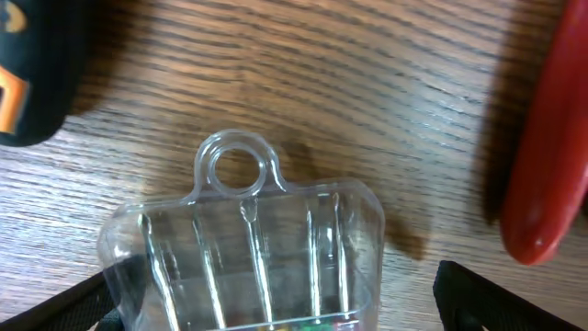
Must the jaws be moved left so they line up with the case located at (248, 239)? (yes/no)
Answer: yes
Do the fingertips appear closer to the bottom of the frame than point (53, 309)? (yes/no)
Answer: no
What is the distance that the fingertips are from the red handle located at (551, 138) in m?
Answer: 0.081 m
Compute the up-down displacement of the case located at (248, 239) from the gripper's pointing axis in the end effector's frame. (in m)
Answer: 0.013 m up
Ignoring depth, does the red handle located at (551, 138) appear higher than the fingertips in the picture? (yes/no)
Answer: yes
